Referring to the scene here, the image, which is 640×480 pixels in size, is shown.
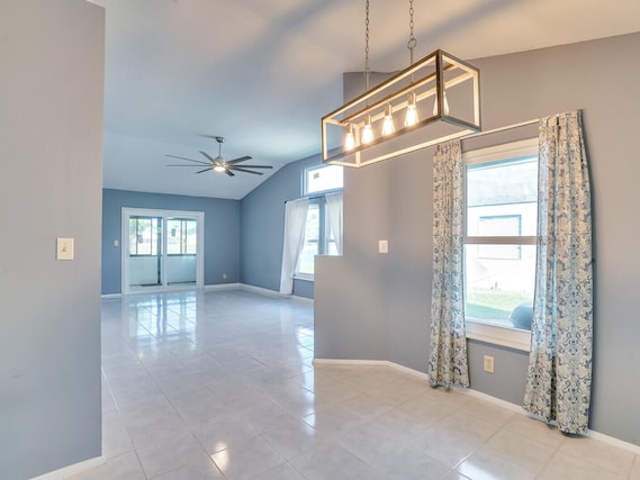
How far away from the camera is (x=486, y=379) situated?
2651mm

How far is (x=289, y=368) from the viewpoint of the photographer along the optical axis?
3405 millimetres

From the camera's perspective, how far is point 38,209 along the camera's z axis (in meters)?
1.87

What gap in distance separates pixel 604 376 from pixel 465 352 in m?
0.90

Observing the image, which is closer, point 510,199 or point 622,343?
point 622,343

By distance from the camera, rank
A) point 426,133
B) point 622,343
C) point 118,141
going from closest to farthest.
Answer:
point 622,343
point 426,133
point 118,141

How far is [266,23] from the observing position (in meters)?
2.64

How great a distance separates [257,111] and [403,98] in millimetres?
2050

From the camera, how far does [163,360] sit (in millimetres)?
3692

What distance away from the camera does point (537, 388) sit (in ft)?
7.53

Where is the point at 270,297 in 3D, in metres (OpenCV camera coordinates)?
(-1.10, 1.29, 7.69)

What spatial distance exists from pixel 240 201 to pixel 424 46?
24.1ft

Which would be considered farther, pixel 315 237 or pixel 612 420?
pixel 315 237

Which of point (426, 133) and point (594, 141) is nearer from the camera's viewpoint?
point (594, 141)

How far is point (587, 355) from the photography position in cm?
209

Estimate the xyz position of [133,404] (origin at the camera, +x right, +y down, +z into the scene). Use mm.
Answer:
(-1450, 1280, 2708)

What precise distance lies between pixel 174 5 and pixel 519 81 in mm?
2552

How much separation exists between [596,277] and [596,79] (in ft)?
4.17

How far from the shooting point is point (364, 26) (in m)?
2.58

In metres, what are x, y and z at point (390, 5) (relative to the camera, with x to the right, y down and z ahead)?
(0.49, -1.60, 2.30)

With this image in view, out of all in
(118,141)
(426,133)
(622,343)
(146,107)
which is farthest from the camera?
(118,141)

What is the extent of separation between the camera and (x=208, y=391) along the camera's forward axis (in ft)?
9.53

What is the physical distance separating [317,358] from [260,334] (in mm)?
1359
